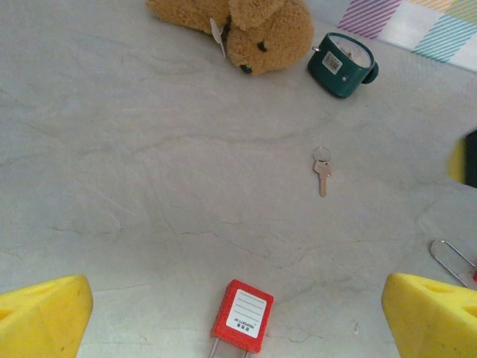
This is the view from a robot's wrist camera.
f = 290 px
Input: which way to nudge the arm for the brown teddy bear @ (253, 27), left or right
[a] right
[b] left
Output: a
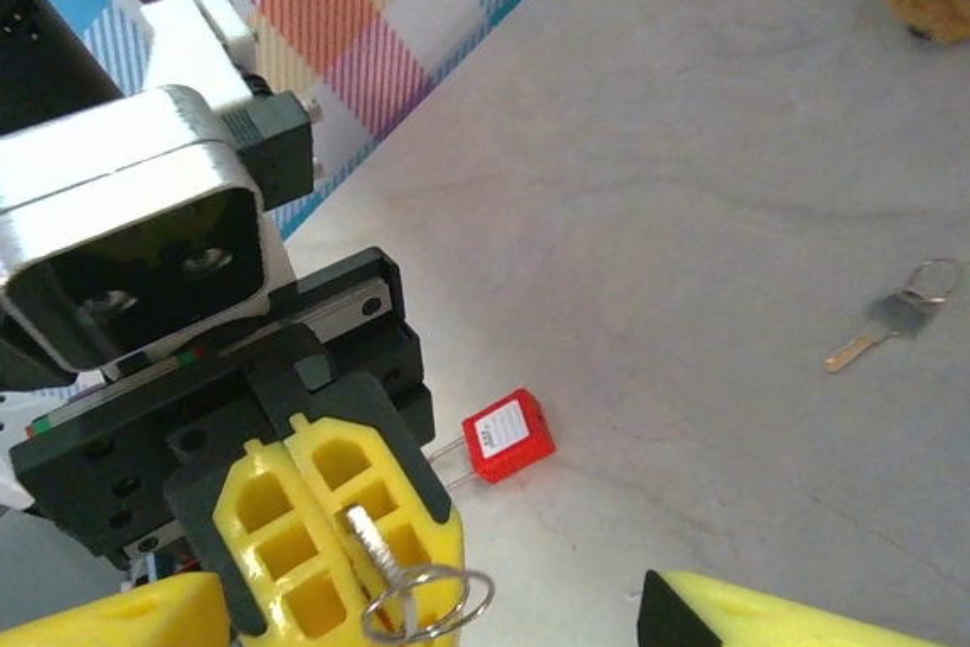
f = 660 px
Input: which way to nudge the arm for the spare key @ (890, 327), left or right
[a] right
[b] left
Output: a
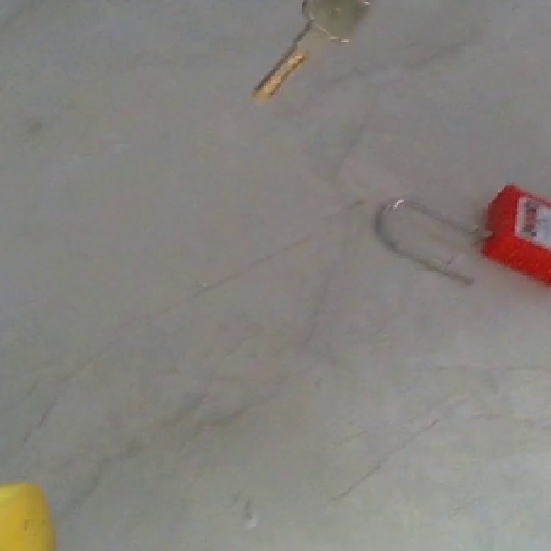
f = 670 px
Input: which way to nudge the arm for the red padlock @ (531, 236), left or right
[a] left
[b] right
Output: b
